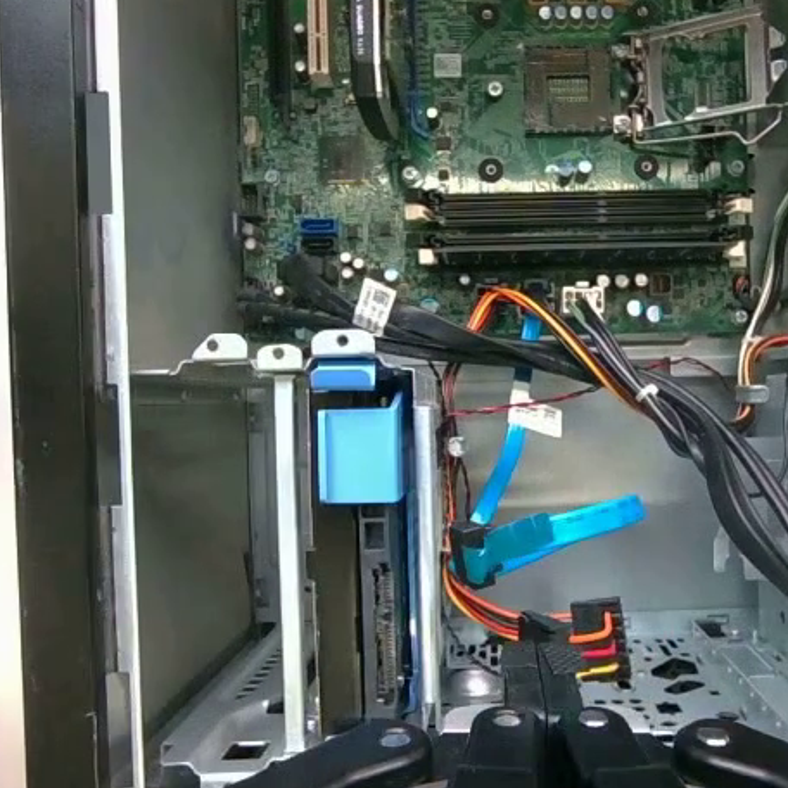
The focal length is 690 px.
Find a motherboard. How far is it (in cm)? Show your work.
Position in the image: (438, 144)
Edges: (241, 161), (749, 161)
Size in pixels = 749 - 241 = 508 px
True size ~ 24.4 cm
Depth = focal length * true size / size in pixels = 690 * 24.4 / 508 = 33.1 cm
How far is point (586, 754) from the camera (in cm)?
10.7
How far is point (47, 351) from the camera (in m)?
0.172
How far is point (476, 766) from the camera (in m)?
0.098
